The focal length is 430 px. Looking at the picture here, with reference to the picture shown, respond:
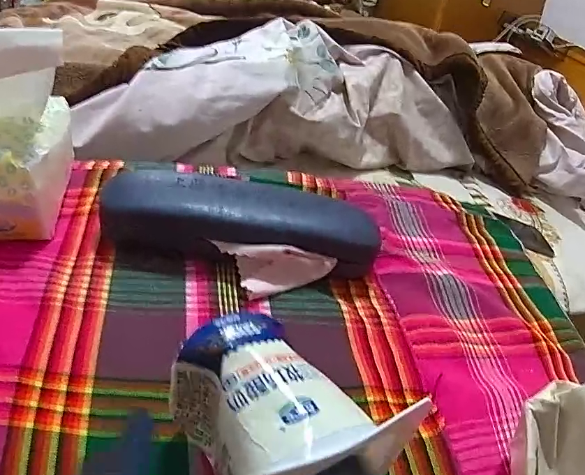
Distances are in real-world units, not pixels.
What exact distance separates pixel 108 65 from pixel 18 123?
244 mm

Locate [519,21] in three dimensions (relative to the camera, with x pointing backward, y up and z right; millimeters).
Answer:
(-1544, 984, 1032)

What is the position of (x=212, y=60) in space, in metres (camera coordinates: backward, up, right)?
(-0.472, 0.212, -0.086)

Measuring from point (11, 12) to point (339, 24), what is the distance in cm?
81.2

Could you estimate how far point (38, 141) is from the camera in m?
0.188

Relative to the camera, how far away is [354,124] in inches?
22.57

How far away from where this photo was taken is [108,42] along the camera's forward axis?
80.0cm

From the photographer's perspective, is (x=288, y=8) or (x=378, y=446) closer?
(x=378, y=446)

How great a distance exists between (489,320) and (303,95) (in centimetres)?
39.5

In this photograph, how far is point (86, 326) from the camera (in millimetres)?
163

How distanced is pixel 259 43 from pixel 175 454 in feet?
1.760

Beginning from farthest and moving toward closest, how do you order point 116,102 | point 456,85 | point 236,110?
point 456,85
point 236,110
point 116,102

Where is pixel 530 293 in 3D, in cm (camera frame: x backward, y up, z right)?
(-27.5, -3.3, 17.3)

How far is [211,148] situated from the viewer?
18.49 inches

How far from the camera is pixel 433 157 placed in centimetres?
71.0

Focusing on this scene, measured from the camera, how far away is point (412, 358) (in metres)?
0.195

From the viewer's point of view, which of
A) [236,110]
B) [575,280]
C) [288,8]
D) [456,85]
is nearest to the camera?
[236,110]

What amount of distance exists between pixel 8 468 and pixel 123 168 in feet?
0.667

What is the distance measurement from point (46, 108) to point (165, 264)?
0.383ft

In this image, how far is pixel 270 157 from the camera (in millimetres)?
530

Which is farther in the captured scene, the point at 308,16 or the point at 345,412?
the point at 308,16

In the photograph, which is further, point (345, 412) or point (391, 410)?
point (391, 410)

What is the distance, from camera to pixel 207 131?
444 mm
